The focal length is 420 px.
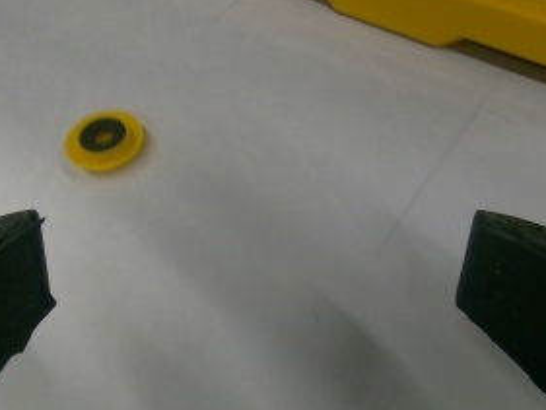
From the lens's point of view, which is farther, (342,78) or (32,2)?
(32,2)

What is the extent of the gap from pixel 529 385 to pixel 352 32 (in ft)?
0.49

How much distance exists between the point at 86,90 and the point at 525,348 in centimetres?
17.2

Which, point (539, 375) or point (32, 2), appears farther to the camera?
point (32, 2)

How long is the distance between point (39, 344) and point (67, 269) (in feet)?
0.08

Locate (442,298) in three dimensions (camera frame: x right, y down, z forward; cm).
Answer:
(4.8, 2.7, 12.9)

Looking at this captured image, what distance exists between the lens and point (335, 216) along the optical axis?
0.468 ft

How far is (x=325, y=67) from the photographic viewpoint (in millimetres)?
183

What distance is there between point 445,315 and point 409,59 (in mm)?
111

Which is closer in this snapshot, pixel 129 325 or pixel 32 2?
pixel 129 325

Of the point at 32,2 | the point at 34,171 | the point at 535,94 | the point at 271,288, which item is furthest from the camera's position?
the point at 32,2

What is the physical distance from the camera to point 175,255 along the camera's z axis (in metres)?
0.13

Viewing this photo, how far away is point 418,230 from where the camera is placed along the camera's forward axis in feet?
0.46

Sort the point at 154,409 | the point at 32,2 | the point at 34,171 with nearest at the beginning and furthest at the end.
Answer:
the point at 154,409, the point at 34,171, the point at 32,2

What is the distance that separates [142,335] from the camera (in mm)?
118

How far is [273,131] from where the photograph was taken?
16.3 centimetres

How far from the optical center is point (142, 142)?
0.516 feet

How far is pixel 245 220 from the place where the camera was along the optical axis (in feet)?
0.46

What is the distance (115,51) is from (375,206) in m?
0.13

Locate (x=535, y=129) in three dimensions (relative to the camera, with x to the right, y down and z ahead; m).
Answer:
(0.094, -0.027, 0.166)

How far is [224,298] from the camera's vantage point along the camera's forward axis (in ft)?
0.41

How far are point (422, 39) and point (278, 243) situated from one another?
0.376ft

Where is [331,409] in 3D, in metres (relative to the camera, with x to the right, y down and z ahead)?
(0.015, 0.053, 0.111)
